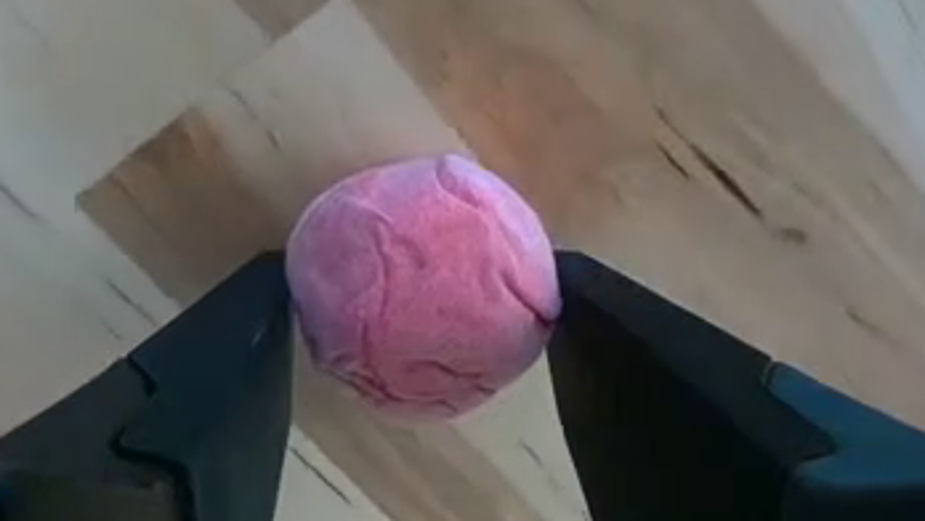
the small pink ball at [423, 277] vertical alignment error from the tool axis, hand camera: Up 1 cm
